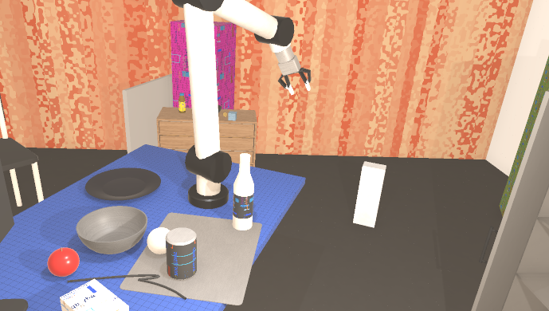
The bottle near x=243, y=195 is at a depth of 1.190 meters.
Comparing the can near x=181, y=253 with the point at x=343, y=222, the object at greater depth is the point at x=343, y=222.
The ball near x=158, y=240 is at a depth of 1.067 meters.
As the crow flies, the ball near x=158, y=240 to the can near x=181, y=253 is 0.118 meters.
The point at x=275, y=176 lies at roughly 1.591 meters from the camera.
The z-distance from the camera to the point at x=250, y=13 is 1.297 meters.
